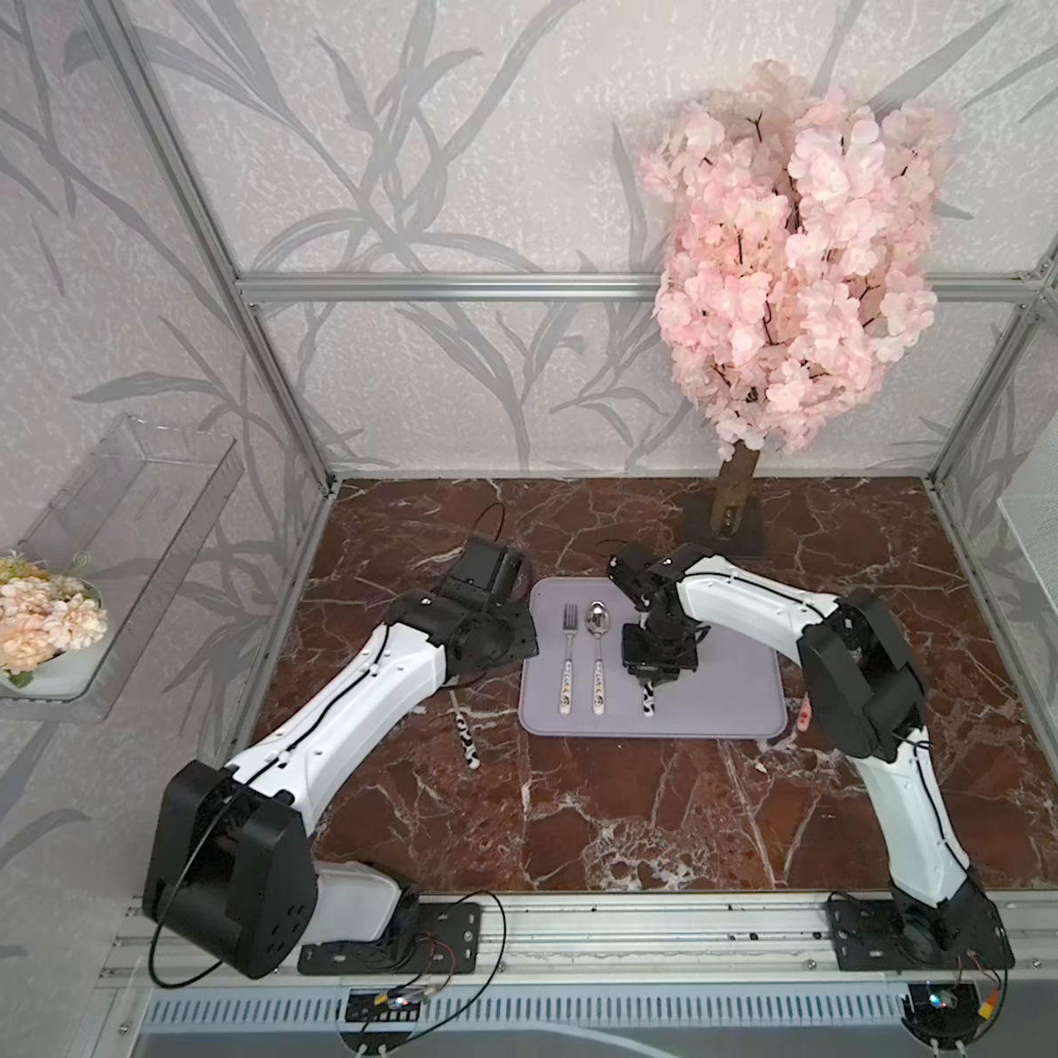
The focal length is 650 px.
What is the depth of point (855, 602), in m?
0.59
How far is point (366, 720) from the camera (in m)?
0.49
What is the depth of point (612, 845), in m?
0.82
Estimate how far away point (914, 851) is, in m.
0.62
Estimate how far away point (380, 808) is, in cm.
85.4
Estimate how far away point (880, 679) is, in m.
0.58
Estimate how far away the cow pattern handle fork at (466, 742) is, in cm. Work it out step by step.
Opposite edges: (455, 711), (476, 773)
True span ≈ 9.0 cm
Span in the image = √((476 - 455)² + (773 - 711)²) = 65 px
Distance from the camera = focal length · true span / span in the image = 650 · 9.0 / 65 = 90.0 cm
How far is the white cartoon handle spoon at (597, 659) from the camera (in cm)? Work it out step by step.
Opposite edges: (597, 601), (597, 717)
True span ≈ 17.7 cm
Span in the image = 717 - 601 = 116 px
Distance from the camera = focal length · true span / span in the image = 650 · 17.7 / 116 = 99.2 cm
